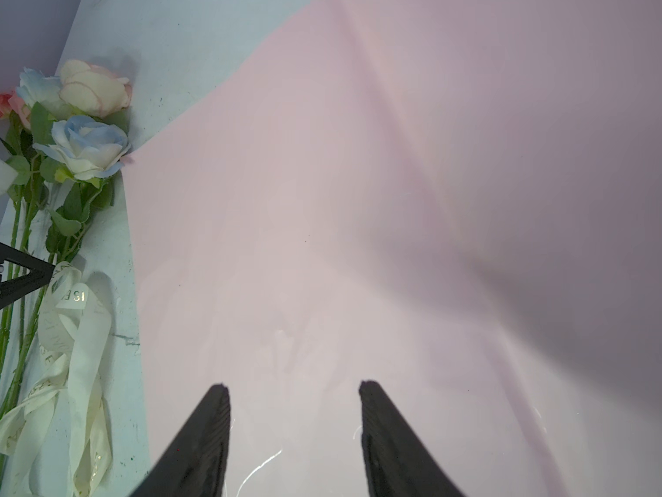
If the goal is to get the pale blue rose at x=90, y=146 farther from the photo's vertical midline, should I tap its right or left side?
Right
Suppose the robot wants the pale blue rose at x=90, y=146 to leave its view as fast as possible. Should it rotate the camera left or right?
Right
